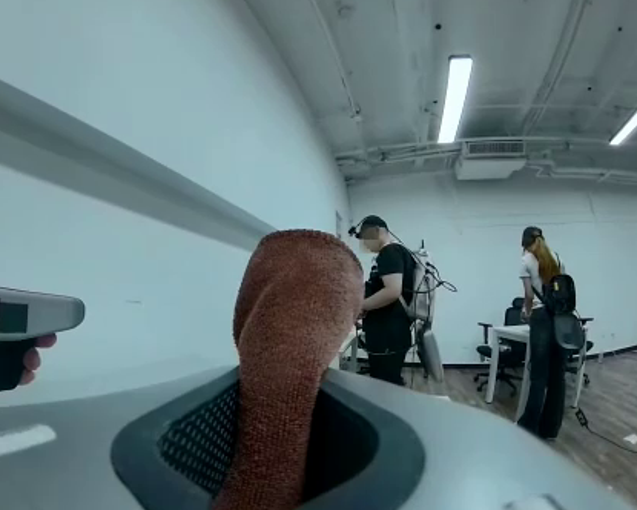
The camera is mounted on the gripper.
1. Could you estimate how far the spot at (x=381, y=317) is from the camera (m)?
1.399 m
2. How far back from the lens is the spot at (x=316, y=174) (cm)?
238.0 cm
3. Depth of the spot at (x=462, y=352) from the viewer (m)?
3.051 m
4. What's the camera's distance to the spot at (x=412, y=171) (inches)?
144.3 in
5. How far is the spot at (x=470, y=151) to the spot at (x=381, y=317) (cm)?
279.7 cm
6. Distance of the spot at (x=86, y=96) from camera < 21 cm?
no
